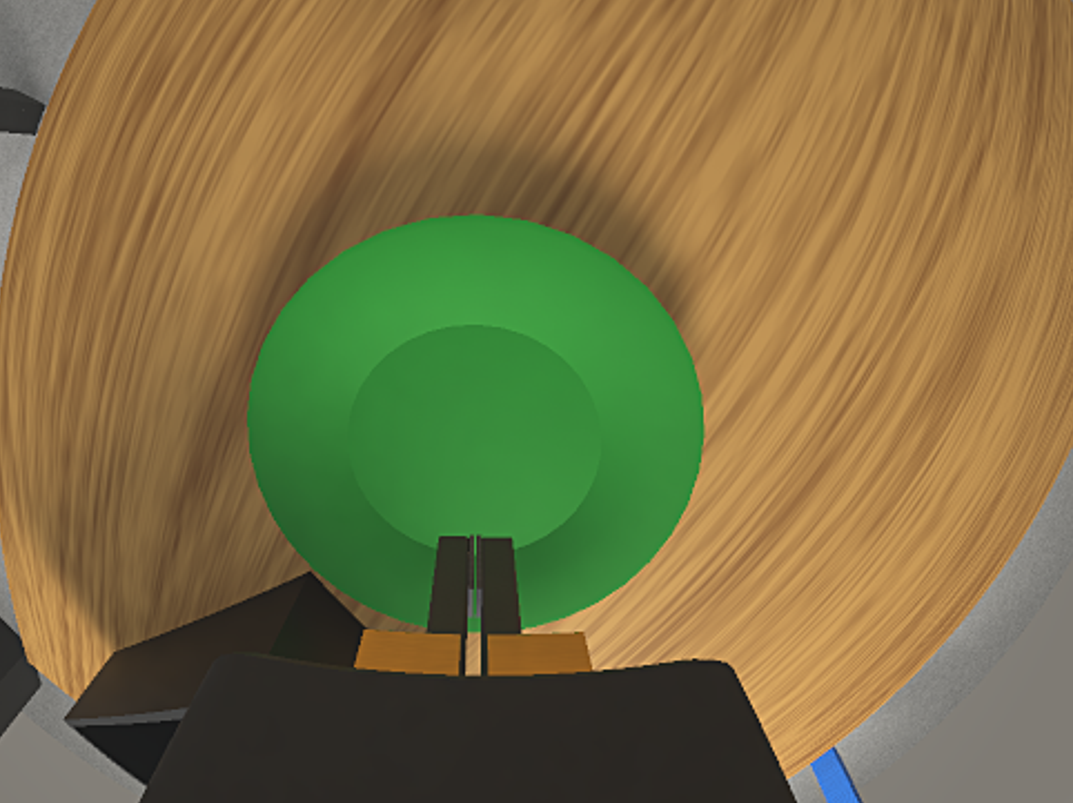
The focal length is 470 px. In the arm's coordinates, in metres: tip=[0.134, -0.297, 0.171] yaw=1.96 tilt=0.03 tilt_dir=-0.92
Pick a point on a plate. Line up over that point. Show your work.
Plate: at (475, 414)
Where the gripper would land: (481, 432)
Gap right in the image ≈ -0.003 m
Gap up in the image ≈ 0.008 m
Image right, in the arm's axes = (cos(yaw), sin(yaw)) = (cos(1.96), sin(1.96)) = (-0.379, 0.925)
Image up, in the arm's axes = (-sin(yaw), cos(yaw)) = (-0.925, -0.379)
Move = gap right · image right + gap up · image up = -0.003 · (-0.379, 0.925) + 0.008 · (-0.925, -0.379) = (-0.006, -0.006) m
New position = tip + move = (0.134, -0.297) + (-0.006, -0.006) = (0.128, -0.303) m
Distance to move = √((-0.006)² + (-0.006)²) = 0.008 m
Lined up already (within 0.02 m)? 0.008 < 0.02, so yes
